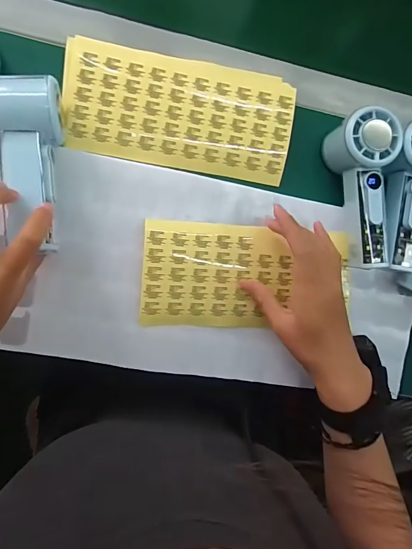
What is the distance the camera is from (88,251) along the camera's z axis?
1.144 ft

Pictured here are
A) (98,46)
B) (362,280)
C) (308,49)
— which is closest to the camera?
(98,46)

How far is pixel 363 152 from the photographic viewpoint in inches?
12.98

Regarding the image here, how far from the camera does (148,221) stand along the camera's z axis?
1.096 feet

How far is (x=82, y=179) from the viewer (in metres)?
0.330

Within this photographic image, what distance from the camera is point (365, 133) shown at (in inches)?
12.66

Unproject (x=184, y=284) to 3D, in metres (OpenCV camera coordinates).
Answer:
(-0.020, 0.009, 0.346)

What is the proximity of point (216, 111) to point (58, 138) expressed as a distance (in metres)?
0.153

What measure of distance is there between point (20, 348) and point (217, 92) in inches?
12.29

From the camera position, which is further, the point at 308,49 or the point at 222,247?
the point at 308,49

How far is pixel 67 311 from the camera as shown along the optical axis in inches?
13.86

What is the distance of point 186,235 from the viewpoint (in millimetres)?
343

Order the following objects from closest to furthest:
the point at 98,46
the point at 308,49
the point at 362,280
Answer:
the point at 98,46, the point at 362,280, the point at 308,49

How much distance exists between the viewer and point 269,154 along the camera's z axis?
1.174 feet

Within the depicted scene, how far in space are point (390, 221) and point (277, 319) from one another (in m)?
0.155

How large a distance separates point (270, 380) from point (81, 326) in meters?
0.203

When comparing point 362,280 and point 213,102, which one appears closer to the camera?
point 213,102

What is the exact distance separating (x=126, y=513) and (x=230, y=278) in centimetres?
20.1

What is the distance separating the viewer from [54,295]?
0.348 m

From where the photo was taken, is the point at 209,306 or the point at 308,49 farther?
the point at 308,49

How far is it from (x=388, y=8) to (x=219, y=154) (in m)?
0.589

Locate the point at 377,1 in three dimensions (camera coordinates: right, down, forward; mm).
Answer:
(336, -535, 647)

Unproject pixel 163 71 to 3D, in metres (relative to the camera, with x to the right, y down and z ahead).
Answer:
(-0.042, -0.202, 0.334)
